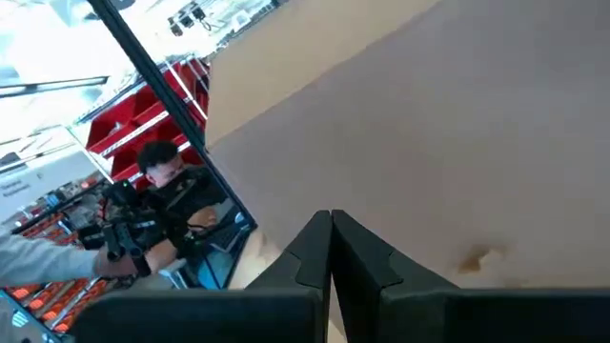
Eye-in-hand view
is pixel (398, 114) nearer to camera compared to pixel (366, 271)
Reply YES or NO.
NO
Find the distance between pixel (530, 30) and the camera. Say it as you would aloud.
One hundred seventy-three millimetres
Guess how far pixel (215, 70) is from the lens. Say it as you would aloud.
Two hundred eighty-six millimetres
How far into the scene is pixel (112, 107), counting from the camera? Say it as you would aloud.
Two thousand eight hundred seventy-one millimetres
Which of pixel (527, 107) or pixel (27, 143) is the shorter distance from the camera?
Pixel (527, 107)
